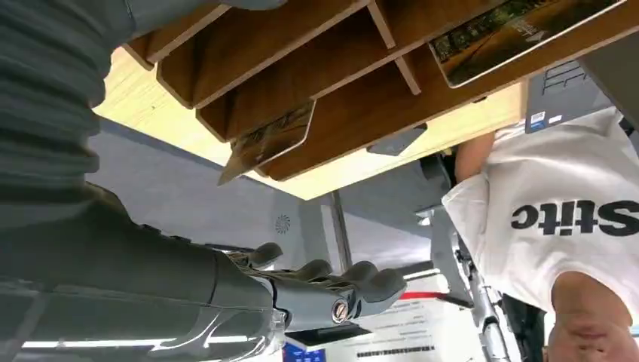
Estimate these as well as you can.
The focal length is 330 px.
Taking depth into account, the point at x=330, y=78 and the point at x=598, y=29 are 4.1 inches apart.
The estimated depth of the point at x=330, y=78 from the camera is 5.9 inches.
The range from the camera to the point at x=431, y=28 is 5.0 inches.
